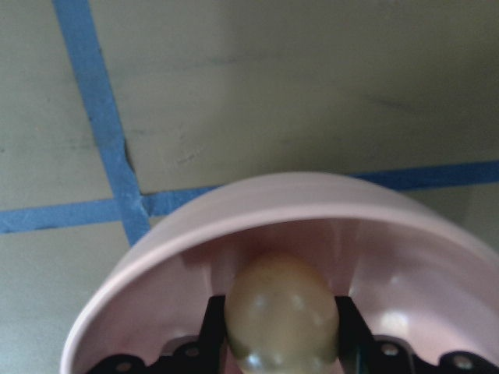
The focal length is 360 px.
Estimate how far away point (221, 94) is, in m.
0.117
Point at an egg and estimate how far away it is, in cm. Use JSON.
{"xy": [281, 311], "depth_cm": 12.5}
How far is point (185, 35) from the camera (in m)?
0.108
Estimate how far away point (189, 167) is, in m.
0.127
